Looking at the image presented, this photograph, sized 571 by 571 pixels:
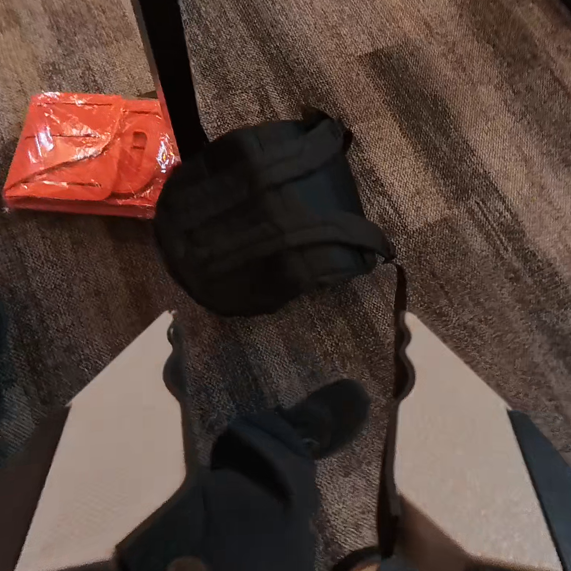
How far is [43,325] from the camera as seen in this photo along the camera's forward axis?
2.724 feet

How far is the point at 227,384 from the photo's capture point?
80.2cm

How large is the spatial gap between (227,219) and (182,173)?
0.394 feet

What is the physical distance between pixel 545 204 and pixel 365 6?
73.3 cm

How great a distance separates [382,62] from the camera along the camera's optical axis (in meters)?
1.17

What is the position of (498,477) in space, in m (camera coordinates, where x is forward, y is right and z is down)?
(0.069, 0.039, 0.035)

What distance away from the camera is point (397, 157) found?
3.459 feet

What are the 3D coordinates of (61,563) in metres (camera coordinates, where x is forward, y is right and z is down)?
(0.054, -0.033, 0.042)

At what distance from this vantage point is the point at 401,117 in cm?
110.4

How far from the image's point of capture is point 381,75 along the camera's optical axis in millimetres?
1157

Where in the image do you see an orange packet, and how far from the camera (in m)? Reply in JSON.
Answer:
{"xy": [90, 156], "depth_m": 0.909}

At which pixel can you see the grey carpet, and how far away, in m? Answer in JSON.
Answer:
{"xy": [486, 182], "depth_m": 1.040}

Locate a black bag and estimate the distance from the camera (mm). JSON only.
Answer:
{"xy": [267, 213], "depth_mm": 770}

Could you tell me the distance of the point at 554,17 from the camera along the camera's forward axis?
50.60 inches

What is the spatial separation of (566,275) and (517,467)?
1064mm

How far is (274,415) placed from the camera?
549mm
